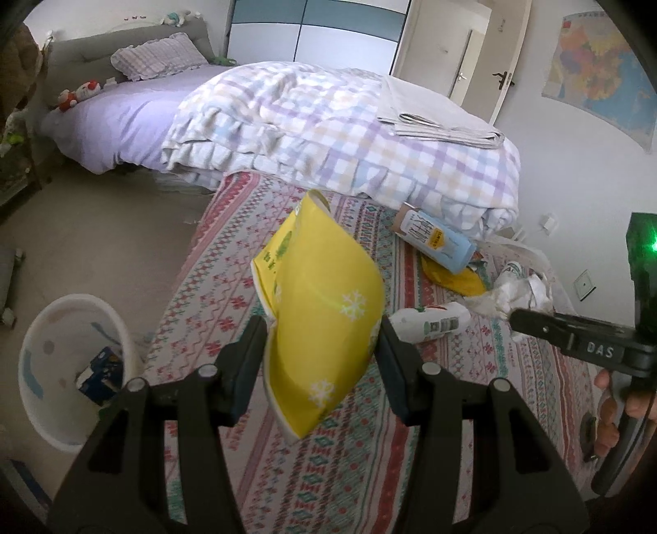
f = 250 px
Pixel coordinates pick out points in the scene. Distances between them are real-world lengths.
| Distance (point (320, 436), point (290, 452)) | 1.1 in. |
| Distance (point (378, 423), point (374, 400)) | 0.9 in. |
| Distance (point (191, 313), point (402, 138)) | 14.5 in. |
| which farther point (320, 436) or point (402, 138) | Point (402, 138). |
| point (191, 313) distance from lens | 8.8 in. |
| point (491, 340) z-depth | 10.6 in. |
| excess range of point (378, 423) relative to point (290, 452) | 1.1 in. |
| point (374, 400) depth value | 7.9 in. |
